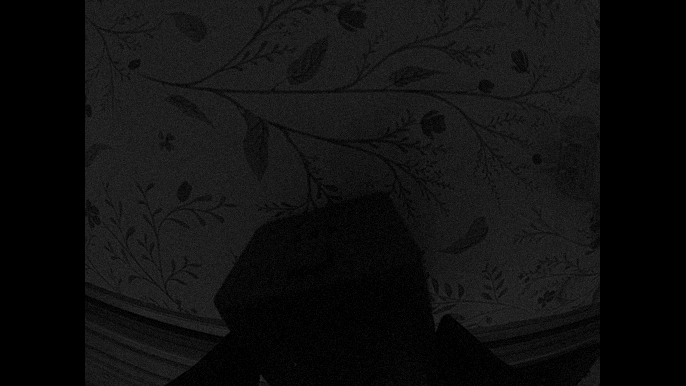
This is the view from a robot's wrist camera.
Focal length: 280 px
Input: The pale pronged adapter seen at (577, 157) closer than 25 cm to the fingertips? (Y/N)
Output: Y
